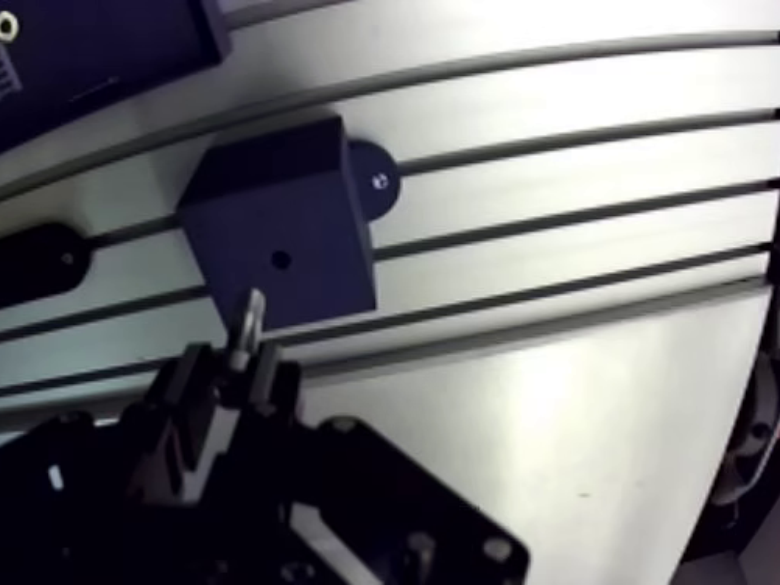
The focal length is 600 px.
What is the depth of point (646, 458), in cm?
44.9
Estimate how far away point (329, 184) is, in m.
0.244
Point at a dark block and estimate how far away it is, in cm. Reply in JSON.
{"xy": [276, 227], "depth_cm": 25.6}
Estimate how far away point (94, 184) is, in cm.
31.6
